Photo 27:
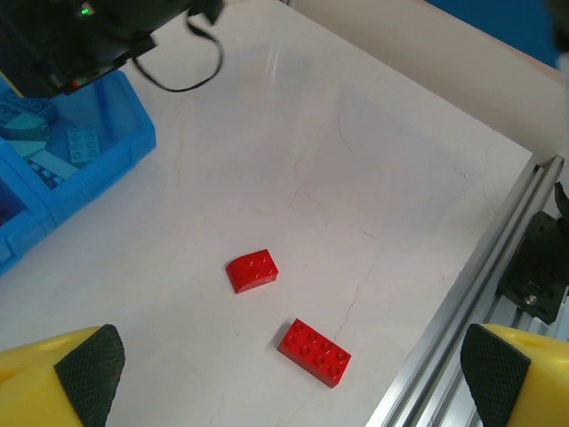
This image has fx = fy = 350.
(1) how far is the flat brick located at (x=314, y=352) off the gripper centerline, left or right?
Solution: Right: 25mm
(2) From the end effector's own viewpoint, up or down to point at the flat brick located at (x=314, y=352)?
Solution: Down
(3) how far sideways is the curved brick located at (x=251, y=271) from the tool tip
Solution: Left: 38mm
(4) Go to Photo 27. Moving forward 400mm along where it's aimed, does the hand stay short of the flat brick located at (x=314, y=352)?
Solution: No
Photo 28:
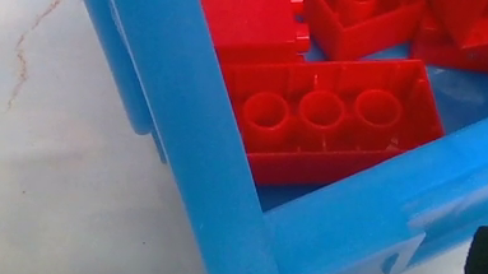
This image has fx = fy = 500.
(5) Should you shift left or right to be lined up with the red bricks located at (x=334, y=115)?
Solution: Right
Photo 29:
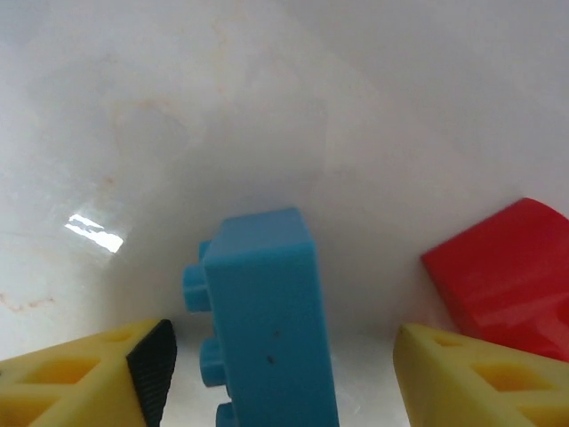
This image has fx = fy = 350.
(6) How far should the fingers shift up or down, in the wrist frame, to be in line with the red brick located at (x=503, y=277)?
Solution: Up: 22mm
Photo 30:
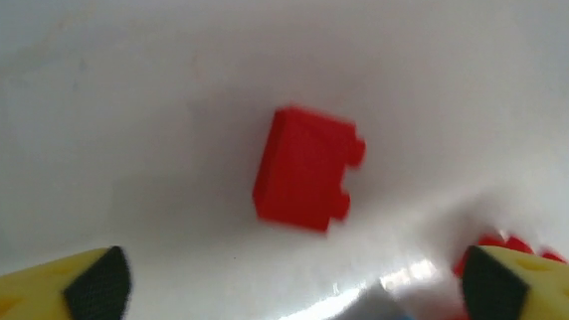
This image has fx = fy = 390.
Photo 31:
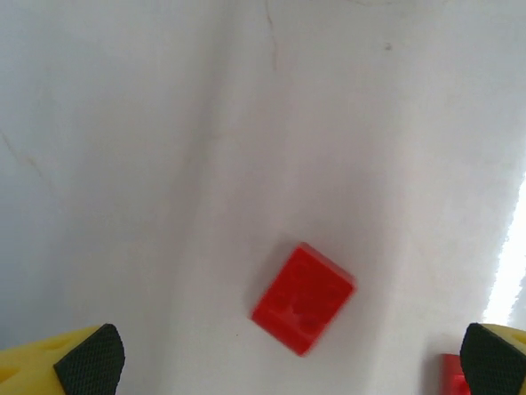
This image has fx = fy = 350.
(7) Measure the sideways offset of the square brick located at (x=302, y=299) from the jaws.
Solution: Right: 6mm
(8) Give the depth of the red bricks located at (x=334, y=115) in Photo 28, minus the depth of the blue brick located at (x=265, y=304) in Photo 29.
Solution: 83mm
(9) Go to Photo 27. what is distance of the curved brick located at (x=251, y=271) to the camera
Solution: Around 368mm
